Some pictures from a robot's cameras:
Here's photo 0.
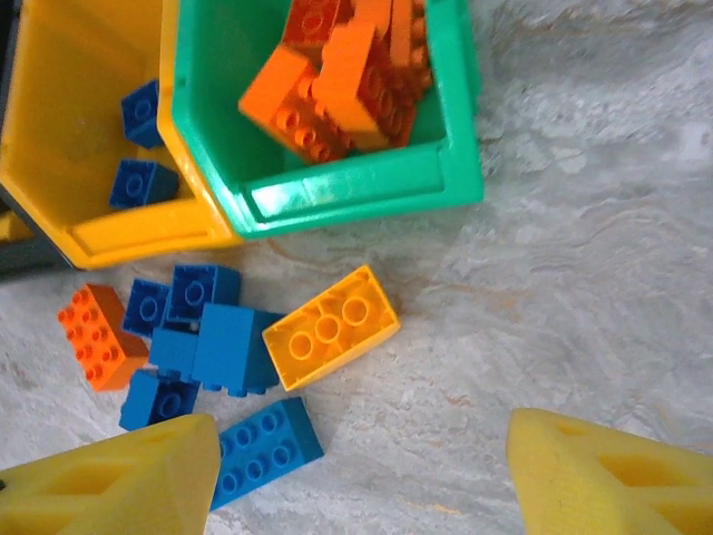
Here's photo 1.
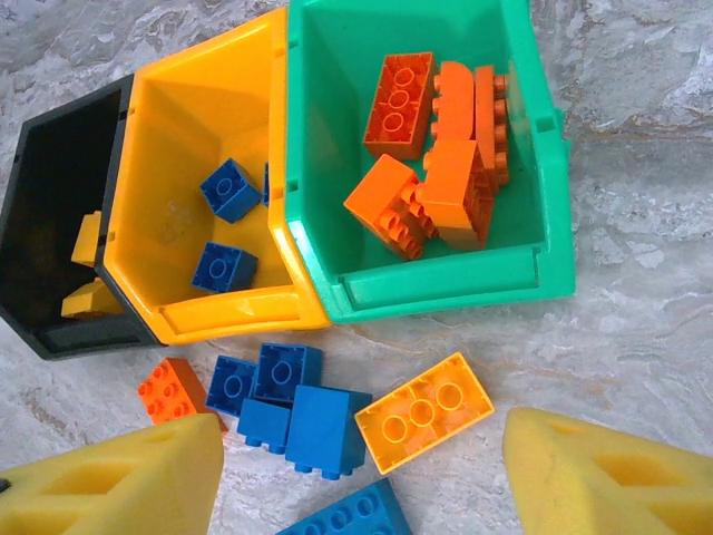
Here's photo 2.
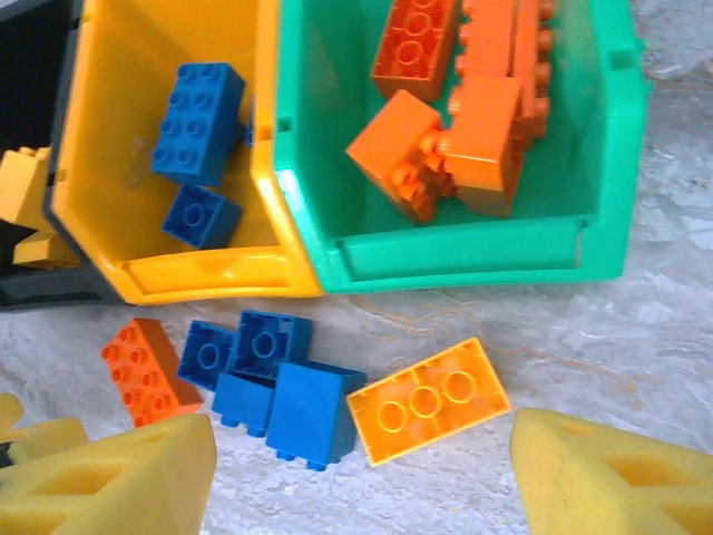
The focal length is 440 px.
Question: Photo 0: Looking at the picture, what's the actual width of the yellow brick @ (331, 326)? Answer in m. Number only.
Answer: 0.034

